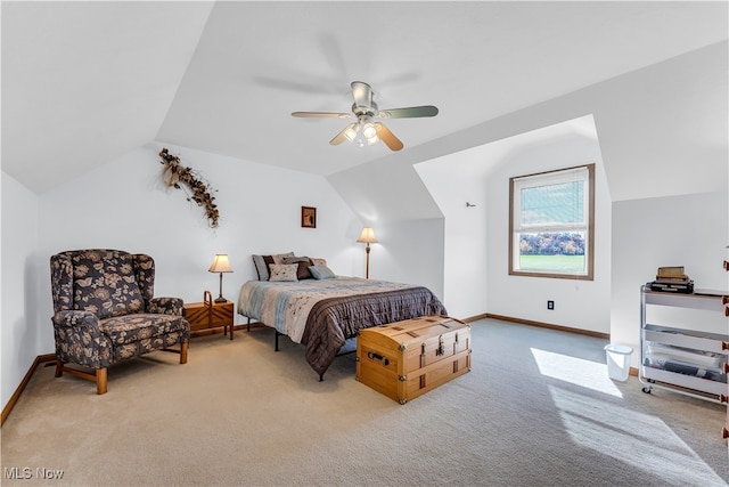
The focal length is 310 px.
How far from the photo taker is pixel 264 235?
4.79m

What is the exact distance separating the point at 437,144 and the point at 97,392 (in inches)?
158

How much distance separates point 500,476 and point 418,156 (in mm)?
3379

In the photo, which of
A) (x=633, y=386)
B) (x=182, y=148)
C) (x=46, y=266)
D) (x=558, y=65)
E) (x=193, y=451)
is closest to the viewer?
(x=193, y=451)

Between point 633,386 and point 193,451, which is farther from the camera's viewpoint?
point 633,386

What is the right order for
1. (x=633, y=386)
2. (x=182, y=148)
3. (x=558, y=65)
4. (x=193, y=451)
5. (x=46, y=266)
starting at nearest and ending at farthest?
(x=193, y=451) < (x=558, y=65) < (x=633, y=386) < (x=46, y=266) < (x=182, y=148)

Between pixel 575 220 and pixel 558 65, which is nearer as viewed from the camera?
pixel 558 65

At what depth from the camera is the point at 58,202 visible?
324 centimetres

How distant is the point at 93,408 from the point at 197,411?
2.41ft

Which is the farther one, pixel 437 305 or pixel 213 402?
pixel 437 305

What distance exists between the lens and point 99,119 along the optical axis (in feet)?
7.45

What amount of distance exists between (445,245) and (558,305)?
1832 mm

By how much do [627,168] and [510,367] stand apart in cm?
219

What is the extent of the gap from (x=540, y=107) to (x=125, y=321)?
416 centimetres

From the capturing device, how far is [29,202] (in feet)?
9.11

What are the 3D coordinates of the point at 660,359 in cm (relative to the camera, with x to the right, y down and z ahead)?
(242, 95, 253)

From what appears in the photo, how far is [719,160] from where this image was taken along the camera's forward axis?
98.4 inches

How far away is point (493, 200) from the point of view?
5324mm

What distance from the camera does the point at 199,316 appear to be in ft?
12.1

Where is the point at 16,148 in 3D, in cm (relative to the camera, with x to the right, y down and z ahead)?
(-212, -58, 187)

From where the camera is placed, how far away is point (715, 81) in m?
2.07

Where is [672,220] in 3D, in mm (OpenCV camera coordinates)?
(2808, -208, 2807)

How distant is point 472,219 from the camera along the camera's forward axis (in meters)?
5.14
